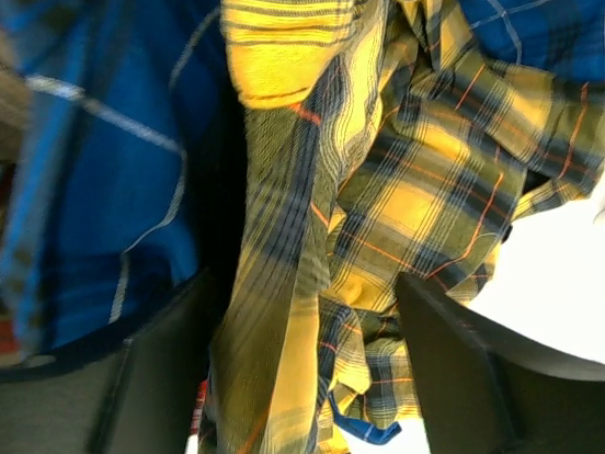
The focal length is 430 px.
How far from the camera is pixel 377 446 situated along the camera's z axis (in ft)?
1.474

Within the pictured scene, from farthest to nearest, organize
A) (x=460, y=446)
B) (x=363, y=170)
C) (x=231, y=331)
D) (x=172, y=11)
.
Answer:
(x=363, y=170) → (x=172, y=11) → (x=231, y=331) → (x=460, y=446)

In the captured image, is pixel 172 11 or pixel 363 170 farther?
pixel 363 170

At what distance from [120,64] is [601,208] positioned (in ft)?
1.755

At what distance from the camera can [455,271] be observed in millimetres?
389

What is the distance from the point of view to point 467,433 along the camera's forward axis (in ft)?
0.271

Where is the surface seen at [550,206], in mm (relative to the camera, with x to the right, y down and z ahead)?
(282, -23, 475)

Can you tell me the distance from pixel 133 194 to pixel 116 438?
0.289 feet

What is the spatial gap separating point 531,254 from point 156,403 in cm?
48.6

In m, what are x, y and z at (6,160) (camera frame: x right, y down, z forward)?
(-0.106, -0.024, 0.154)

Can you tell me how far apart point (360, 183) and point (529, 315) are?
0.243 m

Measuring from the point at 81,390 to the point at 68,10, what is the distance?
9.9 centimetres

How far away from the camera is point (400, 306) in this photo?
0.146 metres

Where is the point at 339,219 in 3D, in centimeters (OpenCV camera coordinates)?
(3.2, -0.6, 37.4)

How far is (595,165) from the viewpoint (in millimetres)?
443

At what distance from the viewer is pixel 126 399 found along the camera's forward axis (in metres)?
0.077

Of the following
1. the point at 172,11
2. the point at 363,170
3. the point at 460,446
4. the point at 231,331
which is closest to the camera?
the point at 460,446

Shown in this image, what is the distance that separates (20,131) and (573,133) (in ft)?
1.658

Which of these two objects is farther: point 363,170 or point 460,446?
point 363,170

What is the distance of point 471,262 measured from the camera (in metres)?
0.392

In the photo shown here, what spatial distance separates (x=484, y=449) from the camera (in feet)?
0.244

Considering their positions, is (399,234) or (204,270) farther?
(399,234)

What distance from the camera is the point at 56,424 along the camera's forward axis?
57 mm
